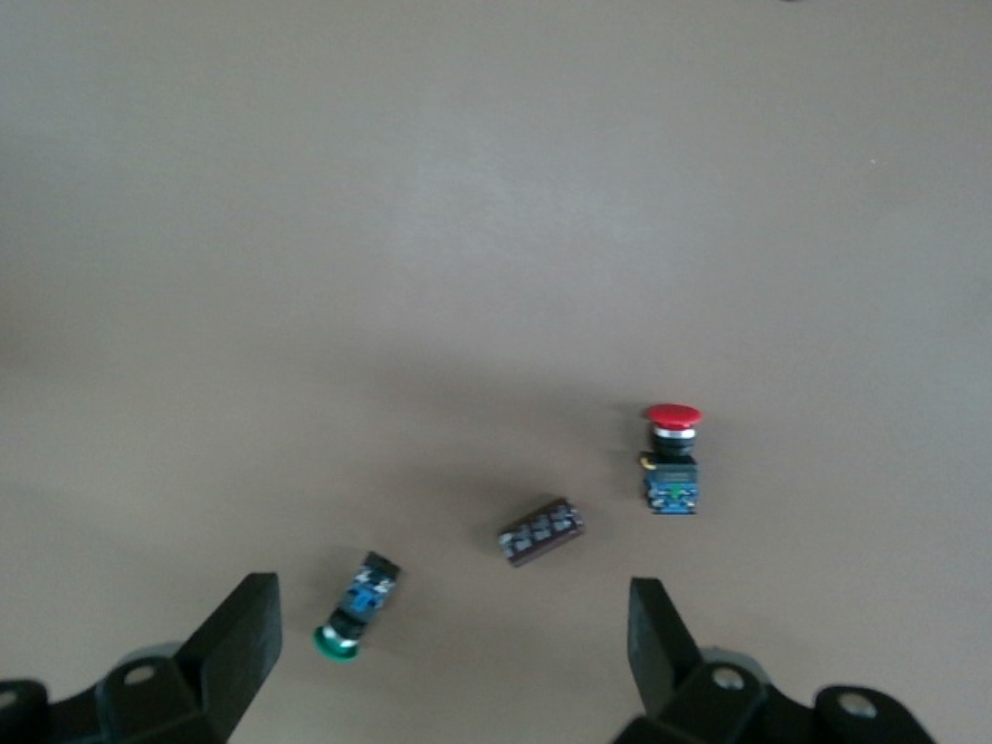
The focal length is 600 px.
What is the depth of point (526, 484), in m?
0.477
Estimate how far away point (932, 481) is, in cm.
46.6
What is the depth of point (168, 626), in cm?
50.6
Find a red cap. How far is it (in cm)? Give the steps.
Location: (670, 417)
Opposite edges: (646, 414), (699, 420)
Size in the image = √((699 − 646)² + (420 − 414)²) = 53 px
Physical size ≈ 3.8 cm
Depth = focal length × physical size ÷ size in the image = 600 × 3.8 ÷ 53 = 43.0 cm
